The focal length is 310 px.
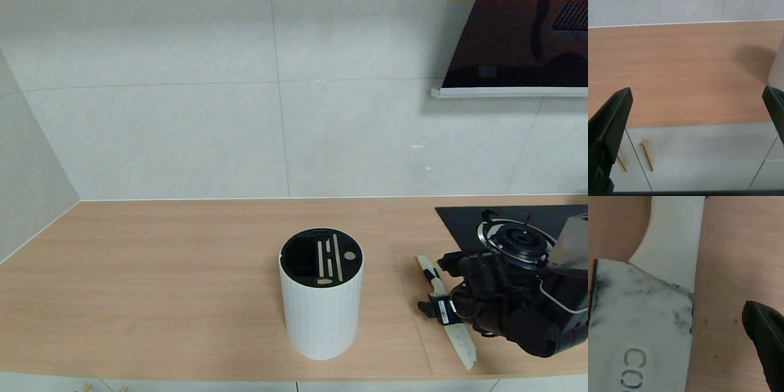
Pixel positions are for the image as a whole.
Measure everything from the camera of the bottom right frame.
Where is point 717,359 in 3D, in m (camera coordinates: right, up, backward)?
(0.016, -0.035, -0.170)

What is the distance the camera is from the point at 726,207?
0.611 ft

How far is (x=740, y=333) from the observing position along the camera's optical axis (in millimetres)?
176

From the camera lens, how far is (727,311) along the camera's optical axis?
176mm

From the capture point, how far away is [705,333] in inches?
6.71

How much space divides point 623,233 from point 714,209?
54mm

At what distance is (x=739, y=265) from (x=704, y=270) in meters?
0.020

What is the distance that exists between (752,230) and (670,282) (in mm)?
65

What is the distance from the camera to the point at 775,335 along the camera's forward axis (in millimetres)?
115

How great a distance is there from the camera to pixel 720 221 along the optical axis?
0.184m

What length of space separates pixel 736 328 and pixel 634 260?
2.65 inches

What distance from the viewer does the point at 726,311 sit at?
0.176 meters

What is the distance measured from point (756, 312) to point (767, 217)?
0.270 feet

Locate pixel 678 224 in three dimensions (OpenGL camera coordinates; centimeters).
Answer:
(-0.5, 3.4, -15.7)

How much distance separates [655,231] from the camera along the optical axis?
15.4 cm

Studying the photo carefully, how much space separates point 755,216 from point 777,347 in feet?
0.328

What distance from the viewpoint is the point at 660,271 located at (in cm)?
15.1

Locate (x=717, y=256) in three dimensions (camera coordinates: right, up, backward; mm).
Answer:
(16, 20, -180)
